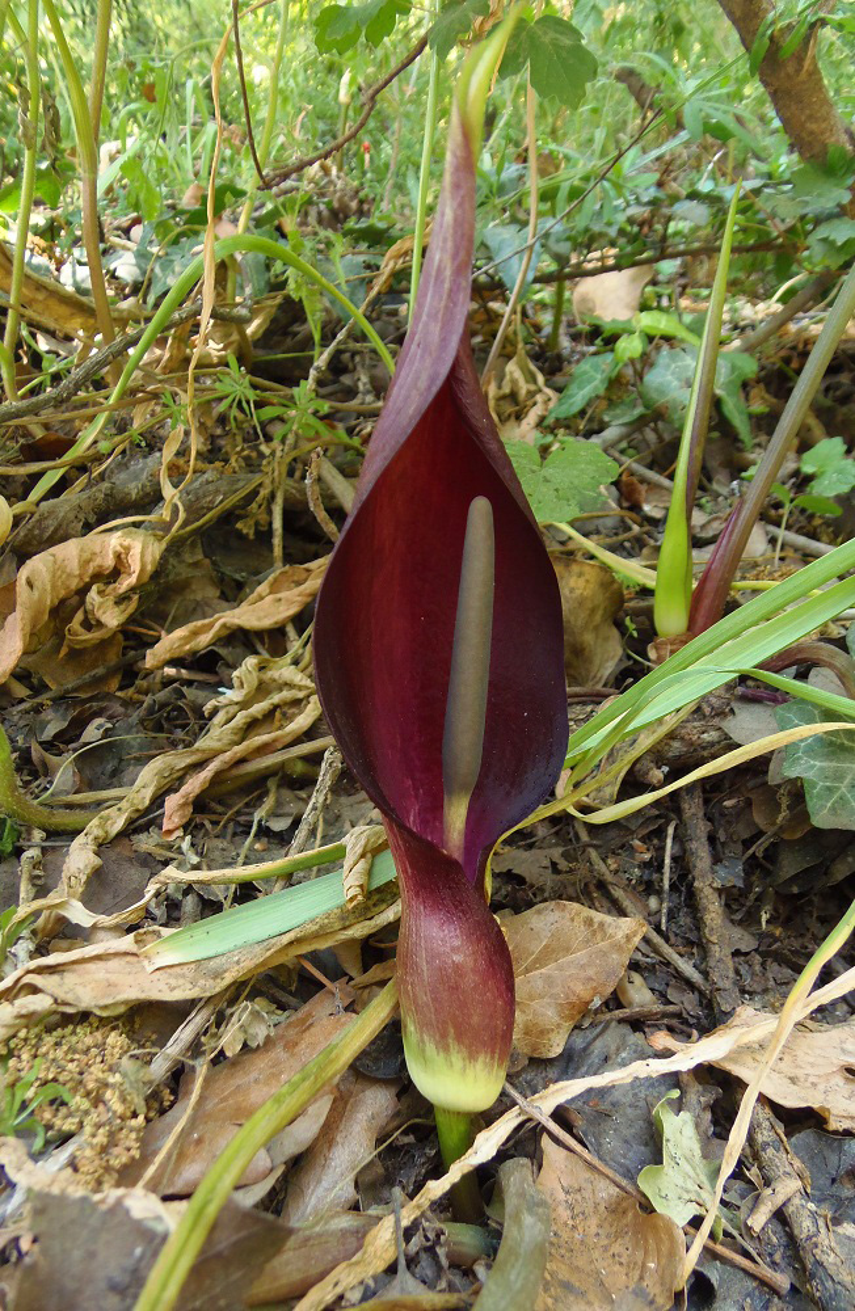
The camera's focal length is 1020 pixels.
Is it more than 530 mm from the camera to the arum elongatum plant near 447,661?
no
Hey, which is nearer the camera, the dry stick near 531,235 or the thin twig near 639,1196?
Closer: the thin twig
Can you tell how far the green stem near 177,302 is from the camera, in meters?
Estimated at 0.255 m.
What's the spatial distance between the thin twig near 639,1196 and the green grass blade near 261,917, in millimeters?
Roughly 100 mm.
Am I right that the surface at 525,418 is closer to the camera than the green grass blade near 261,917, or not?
no
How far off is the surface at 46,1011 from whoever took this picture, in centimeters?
Close to 22.0 cm.
